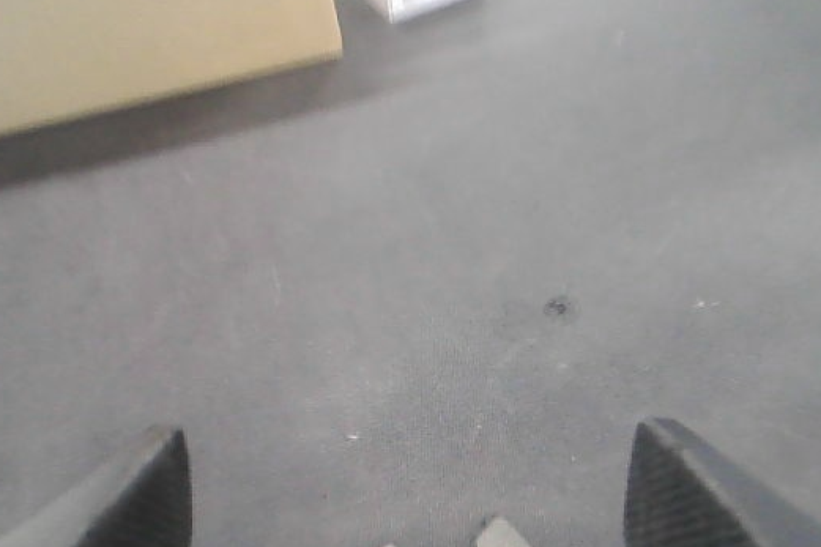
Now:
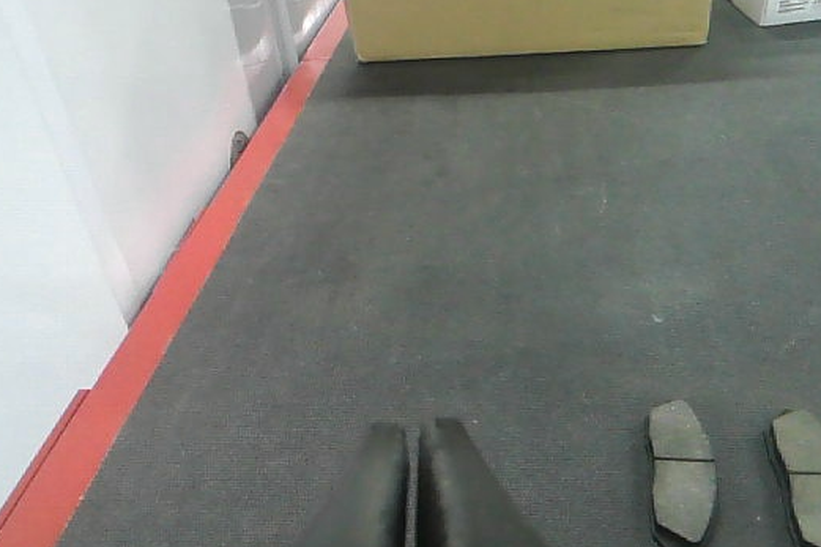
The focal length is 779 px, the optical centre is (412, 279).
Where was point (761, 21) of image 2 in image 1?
[390, 19]
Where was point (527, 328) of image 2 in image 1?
[223, 490]
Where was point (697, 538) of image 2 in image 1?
out of view
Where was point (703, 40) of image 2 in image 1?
[339, 53]
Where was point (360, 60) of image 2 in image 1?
out of view
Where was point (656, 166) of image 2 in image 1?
[321, 227]
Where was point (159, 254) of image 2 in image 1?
out of view
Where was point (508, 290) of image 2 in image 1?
[195, 442]
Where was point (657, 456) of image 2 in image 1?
out of view
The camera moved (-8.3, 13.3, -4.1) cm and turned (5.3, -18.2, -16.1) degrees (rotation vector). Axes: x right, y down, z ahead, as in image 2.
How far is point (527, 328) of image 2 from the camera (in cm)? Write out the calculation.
Match in image 1: (223, 490)
Lens distortion: small
Corrected for the turn = (223, 490) rotated by (-5.3, 18.2, 16.1) degrees = (409, 533)
Parallax in y = 533 - 328 = 205 px
Pixels from centre = 533 - 279 = 254 px
Depth = (focal length × move down - pixels from centre × move ahead) / parallax = (779 × 13.3 - 254 × (-4.1)) / 205 = (10360.7 - (-1041.4)) / 205 = 11402.1 / 205 = 55.6 cm
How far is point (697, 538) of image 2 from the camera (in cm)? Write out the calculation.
Match in image 1: out of view, so can't triangulate
Depth by eye ≈ 39.1 cm
